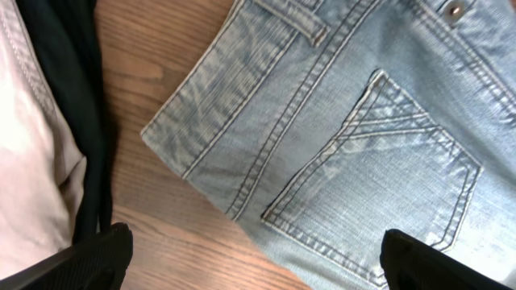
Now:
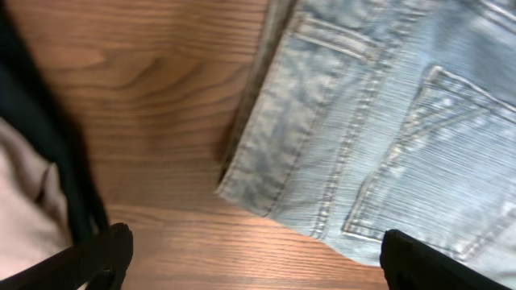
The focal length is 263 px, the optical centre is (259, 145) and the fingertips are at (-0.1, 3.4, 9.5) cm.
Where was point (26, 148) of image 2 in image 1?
[70, 138]
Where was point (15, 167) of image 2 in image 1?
[55, 153]
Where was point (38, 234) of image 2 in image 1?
[52, 219]
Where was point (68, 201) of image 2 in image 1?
[84, 196]
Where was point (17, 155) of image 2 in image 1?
[62, 142]
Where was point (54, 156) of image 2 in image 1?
[88, 151]
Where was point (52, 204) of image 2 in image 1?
[72, 194]
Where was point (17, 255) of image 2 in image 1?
[24, 235]
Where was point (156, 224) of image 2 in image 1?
[156, 236]
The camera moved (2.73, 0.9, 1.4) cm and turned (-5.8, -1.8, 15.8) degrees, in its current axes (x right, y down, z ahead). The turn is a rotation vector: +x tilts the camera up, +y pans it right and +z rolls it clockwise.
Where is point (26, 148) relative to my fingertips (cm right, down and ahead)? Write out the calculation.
In image 1: (70, 138)
Lens distortion: small
Corrected for the turn = (70, 138) rotated by (5.8, 1.8, -15.8) degrees = (84, 162)
Shift in x = 84 - 26 = 58 px
Pixels from centre = 84 - 259 = -175 px
Depth = (focal length * move right - pixels from centre * move ahead) / shift = (263 * 2.73 - (-175) * 1.4) / 58 = (717.99 - (-245)) / 58 = 962.99 / 58 = 16.6 cm
Right of the camera: about -14.9 cm
Down from the camera: about 0.2 cm
Offset = (right, down, depth) - fingertips = (-14.9, 0.2, 16.6) - (-0.1, 3.4, 9.5) = (-14.8, -3.2, 7.1) cm
Between the fingers? no
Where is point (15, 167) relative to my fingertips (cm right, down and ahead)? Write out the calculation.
In image 1: (55, 153)
Lens distortion: small
Corrected for the turn = (55, 153) rotated by (5.8, 1.8, -15.8) degrees = (75, 179)
Shift in x = 75 - 15 = 60 px
Pixels from centre = 75 - 259 = -184 px
Depth = (focal length * move right - pixels from centre * move ahead) / shift = (263 * 2.73 - (-184) * 1.4) / 60 = (717.99 - (-257.6)) / 60 = 975.59 / 60 = 16.3 cm
Right of the camera: about -15.3 cm
Down from the camera: about 1.3 cm
Offset = (right, down, depth) - fingertips = (-15.3, 1.3, 16.3) - (-0.1, 3.4, 9.5) = (-15.2, -2.1, 6.8) cm
Between the fingers? no
